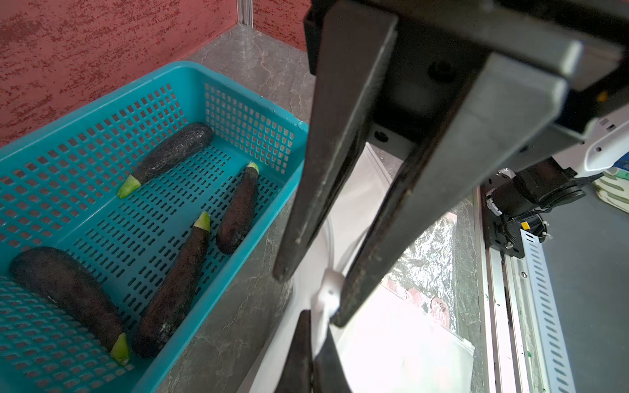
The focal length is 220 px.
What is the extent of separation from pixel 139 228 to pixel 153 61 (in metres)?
0.363

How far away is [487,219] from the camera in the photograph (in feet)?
1.412

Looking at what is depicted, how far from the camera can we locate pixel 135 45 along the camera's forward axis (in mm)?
422

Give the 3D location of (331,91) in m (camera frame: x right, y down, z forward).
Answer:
(0.006, -0.029, 0.067)

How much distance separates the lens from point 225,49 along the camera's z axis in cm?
56.3

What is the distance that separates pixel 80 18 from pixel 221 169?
289 mm

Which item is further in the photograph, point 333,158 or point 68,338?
point 68,338

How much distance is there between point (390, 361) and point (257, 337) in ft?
0.571

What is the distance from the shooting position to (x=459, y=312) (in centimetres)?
33.8

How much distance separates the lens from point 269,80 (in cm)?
53.4

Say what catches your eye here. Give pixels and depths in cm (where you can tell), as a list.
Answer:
- teal basket (238, 88): 33.8 cm
- white slider (328, 292)

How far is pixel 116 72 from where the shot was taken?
0.410m

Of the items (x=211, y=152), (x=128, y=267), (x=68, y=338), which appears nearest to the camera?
(x=68, y=338)

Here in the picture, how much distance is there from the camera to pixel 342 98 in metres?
0.066

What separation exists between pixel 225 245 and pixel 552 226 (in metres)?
0.646

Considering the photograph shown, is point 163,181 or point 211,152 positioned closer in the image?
point 163,181

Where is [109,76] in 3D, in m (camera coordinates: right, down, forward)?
(-0.371, -0.204, 0.404)

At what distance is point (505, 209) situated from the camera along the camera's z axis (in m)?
0.420
